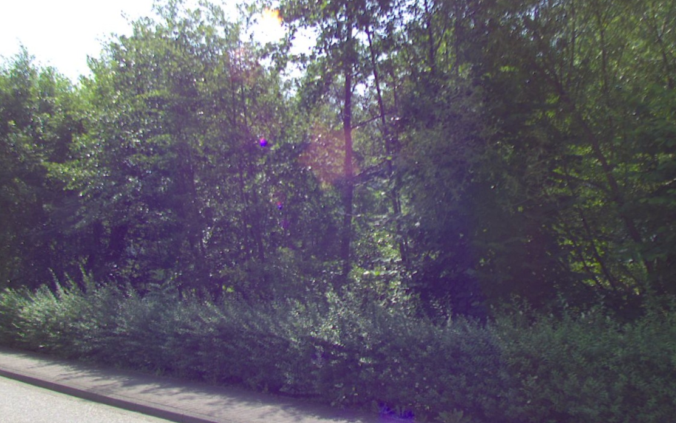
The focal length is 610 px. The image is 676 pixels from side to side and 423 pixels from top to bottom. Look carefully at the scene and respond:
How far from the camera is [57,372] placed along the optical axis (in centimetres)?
1062

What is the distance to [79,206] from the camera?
16469mm

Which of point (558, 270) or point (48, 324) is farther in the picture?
point (48, 324)

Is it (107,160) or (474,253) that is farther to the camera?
(107,160)

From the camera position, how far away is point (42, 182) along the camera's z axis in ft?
56.8

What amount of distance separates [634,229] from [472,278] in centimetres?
281

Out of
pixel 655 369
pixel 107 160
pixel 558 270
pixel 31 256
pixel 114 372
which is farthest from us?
pixel 31 256

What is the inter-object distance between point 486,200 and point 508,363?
305cm

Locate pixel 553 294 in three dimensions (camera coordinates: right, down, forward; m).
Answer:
(2.88, 1.10, 8.35)

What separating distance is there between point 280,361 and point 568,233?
517cm

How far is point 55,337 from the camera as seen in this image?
12.1 m

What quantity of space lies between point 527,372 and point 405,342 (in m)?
1.57

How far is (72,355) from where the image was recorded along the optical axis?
11.4 m

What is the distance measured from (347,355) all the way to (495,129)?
3.64m

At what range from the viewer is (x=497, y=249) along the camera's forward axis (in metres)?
8.04

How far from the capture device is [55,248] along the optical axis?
63.8 feet

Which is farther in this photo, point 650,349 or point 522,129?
point 522,129

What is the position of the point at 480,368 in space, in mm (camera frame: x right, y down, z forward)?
(1452, 1567, 6209)

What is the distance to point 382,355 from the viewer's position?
6.89 metres

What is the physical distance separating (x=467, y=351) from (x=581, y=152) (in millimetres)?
5391

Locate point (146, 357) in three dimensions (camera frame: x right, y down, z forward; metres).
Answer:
(-3.18, 2.35, 9.72)

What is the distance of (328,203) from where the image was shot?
578 inches

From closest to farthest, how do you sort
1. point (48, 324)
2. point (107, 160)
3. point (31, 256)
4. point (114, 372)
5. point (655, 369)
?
point (655, 369), point (114, 372), point (48, 324), point (107, 160), point (31, 256)
